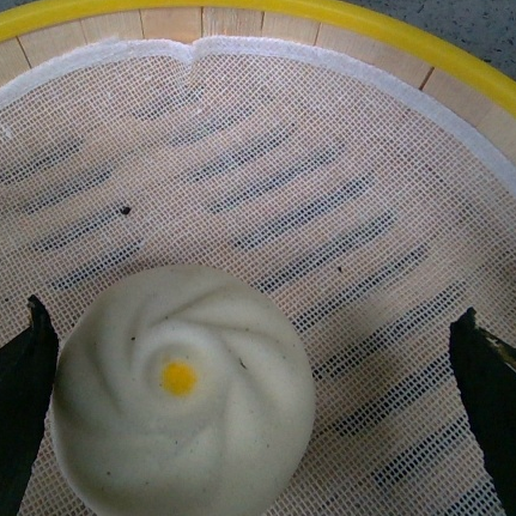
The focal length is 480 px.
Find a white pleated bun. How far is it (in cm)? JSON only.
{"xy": [181, 387], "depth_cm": 8.6}
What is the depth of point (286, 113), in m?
0.148
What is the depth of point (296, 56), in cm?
14.0
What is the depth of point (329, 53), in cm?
13.5
